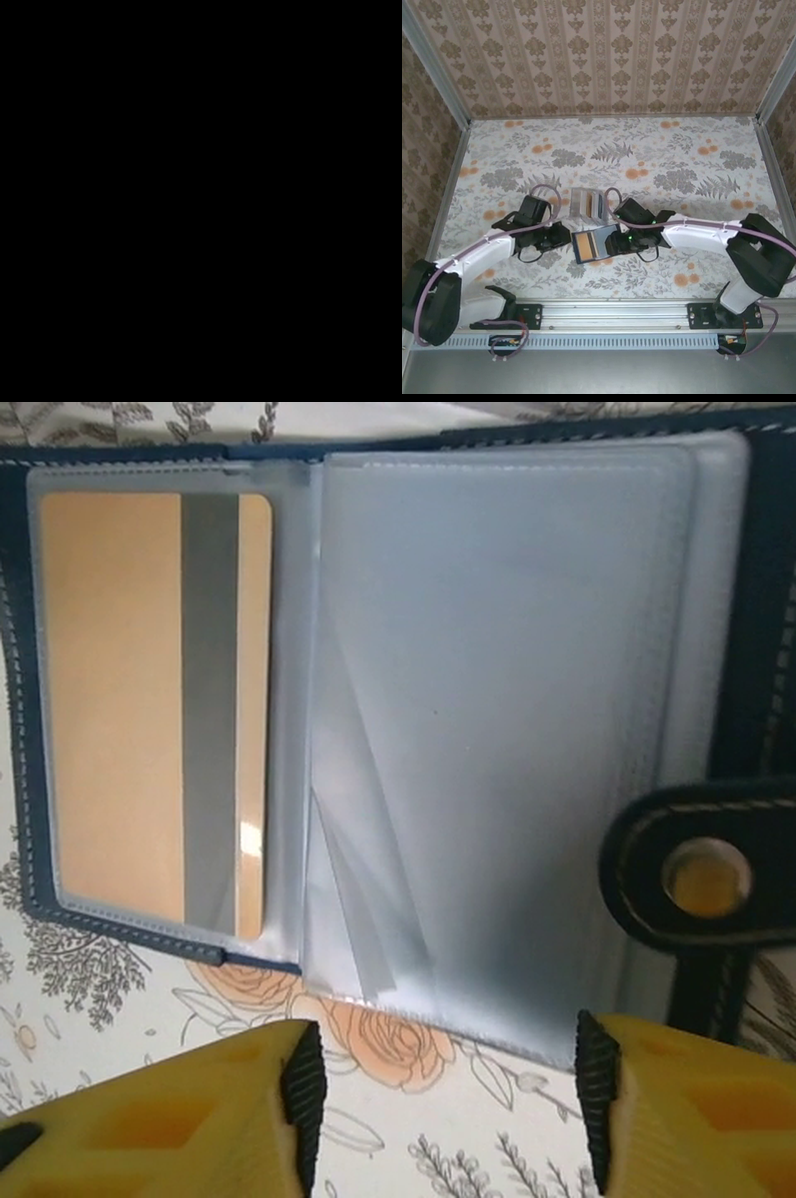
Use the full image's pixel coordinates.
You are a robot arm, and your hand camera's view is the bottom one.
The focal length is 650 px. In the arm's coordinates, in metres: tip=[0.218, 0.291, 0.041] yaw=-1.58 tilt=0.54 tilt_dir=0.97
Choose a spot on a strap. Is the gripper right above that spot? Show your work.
Strap: pixel (753, 875)
Where the gripper would land: (502, 989)
Offset right in the image: about 0.039 m
Offset up in the image: about 0.027 m
Image right, in the arm's axes = (cos(yaw), sin(yaw)) = (cos(-1.58), sin(-1.58)) = (-0.009, -1.000)
Image up, in the arm's axes = (-sin(yaw), cos(yaw)) = (1.000, -0.009)
Move = offset right * image right + offset up * image up = 0.039 * (-0.009, -1.000) + 0.027 * (1.000, -0.009) = (0.027, -0.039) m
New position = tip + move = (0.218, 0.291) + (0.027, -0.039) = (0.245, 0.252) m
Distance to move = sqrt(0.027^2 + (-0.039)^2) = 0.047 m
Lined up (within 0.02 m)? 0.047 >= 0.02, so no
